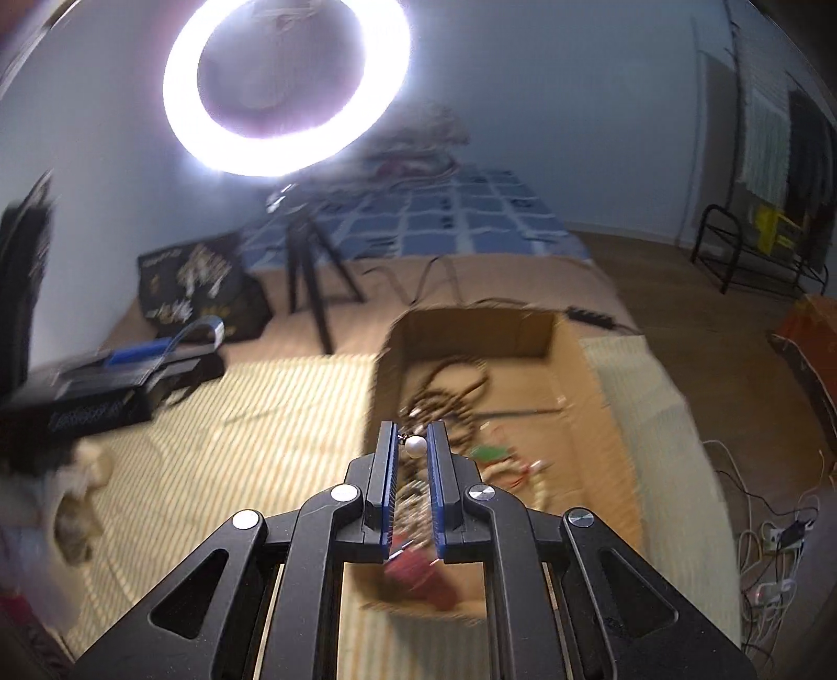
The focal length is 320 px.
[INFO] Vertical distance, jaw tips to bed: 12.8 cm
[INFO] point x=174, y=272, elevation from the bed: 11.2 cm
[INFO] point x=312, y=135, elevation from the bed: 24.1 cm
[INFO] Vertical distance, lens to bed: 23.9 cm
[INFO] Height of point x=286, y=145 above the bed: 23.7 cm
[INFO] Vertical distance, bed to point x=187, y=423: 0.0 cm
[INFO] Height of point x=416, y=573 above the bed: 5.9 cm
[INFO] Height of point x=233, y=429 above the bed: 0.0 cm
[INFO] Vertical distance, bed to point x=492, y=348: 1.7 cm
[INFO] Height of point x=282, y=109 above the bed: 27.9 cm
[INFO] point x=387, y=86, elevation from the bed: 28.2 cm
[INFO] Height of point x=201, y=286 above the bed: 8.7 cm
